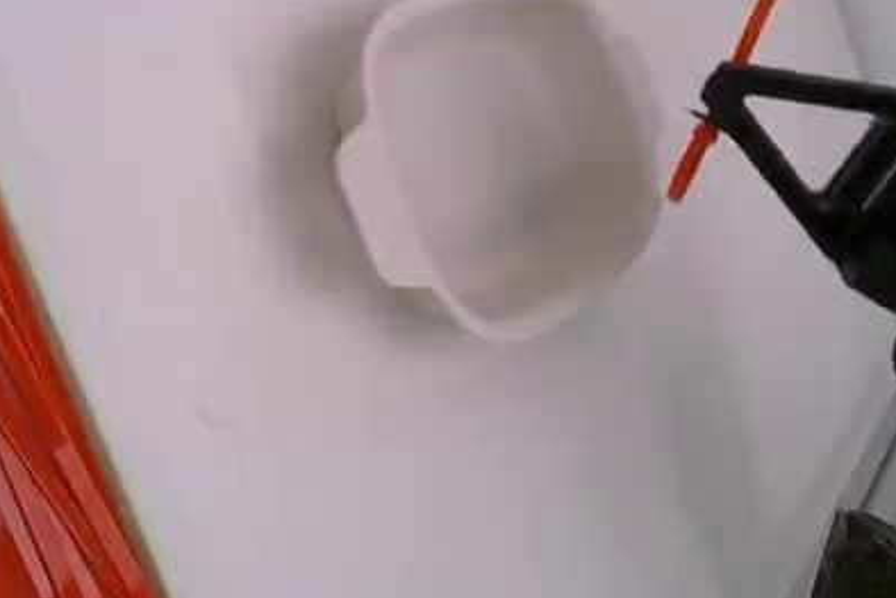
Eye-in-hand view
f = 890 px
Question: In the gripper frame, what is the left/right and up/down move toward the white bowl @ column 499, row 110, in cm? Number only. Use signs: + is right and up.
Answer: (5.9, -6.1)

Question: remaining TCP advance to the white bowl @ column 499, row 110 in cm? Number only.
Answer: 35.2

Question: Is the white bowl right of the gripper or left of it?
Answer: right

